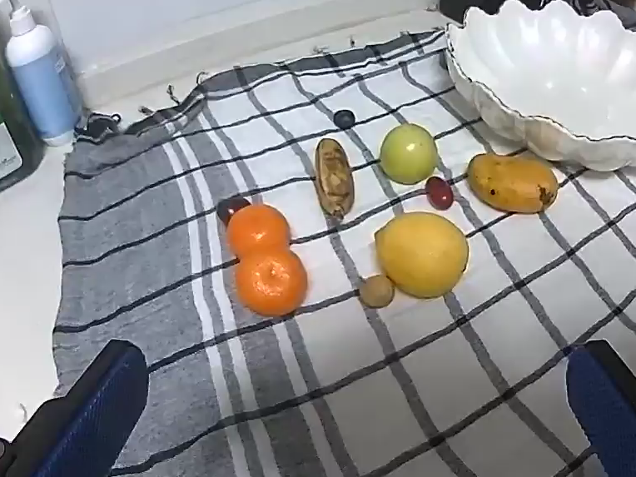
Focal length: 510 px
Query: For someone standing in front of the camera and facing it, is the mango to their left or right?
Result: Left.
Query: Treating the picture as a map oriented with north at the top, which is further south: the pump bottle located at column 38, row 73 or the mango?
Result: The mango.
Query: If you cut the photo vertically between the pump bottle located at column 38, row 73 and the dark berry, would the dark berry be on the right-hand piece?
Result: Yes.
Query: With 12 o'clock as straight ahead, which is closer to the direction of the mango for a viewer in front of the camera looking back at it: 9 o'clock or 3 o'clock?
Result: 9 o'clock.
Query: Which of the dark berry or the small brown fruit located at column 376, row 290 has the larger y coordinate if y increases downward in the image?
Result: The small brown fruit.
Query: From the camera's viewpoint, would 'go left of the spotted banana' be a good hint for finding the red grape located at column 439, row 193?
Result: No.
